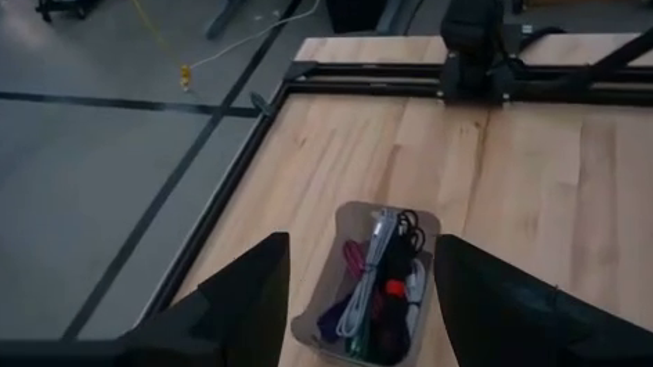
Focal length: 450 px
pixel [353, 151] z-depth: 77 cm
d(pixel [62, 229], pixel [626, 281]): 232 cm
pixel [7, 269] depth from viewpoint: 209 cm
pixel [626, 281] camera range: 52 cm
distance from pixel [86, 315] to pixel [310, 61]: 148 cm
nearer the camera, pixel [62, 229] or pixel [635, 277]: pixel [635, 277]
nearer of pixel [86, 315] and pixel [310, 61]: pixel [310, 61]
